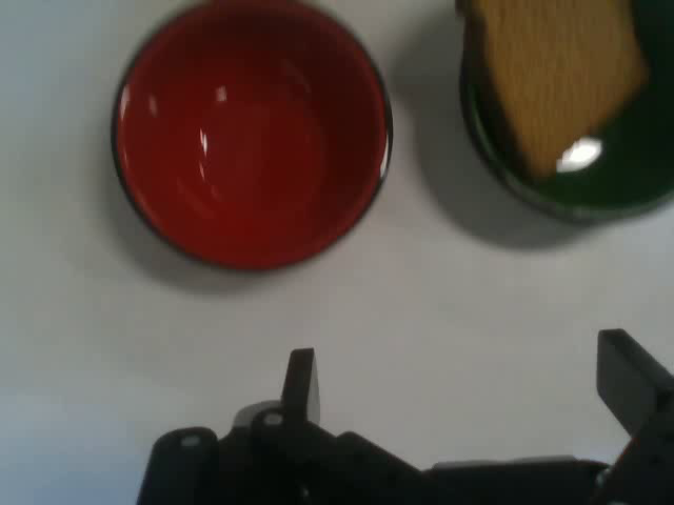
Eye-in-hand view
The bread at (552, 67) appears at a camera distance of 34.3cm.
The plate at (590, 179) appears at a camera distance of 38.1cm.
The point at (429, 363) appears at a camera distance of 38.7cm.
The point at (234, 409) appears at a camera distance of 38.2cm.
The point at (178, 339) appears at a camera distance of 38.3cm.
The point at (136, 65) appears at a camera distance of 34.0cm.
